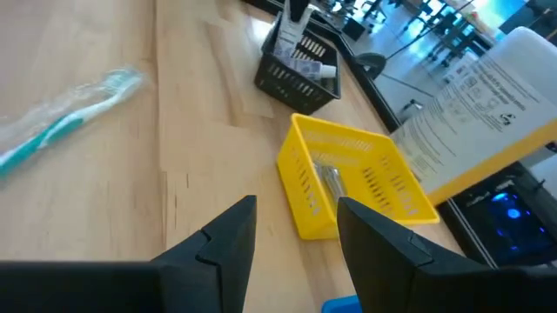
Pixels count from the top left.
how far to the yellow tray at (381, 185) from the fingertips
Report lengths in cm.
25 centimetres
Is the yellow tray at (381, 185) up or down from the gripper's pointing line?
down
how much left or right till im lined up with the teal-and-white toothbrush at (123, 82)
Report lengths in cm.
14 centimetres to the left
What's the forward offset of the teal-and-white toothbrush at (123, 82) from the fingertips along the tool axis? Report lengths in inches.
6 inches
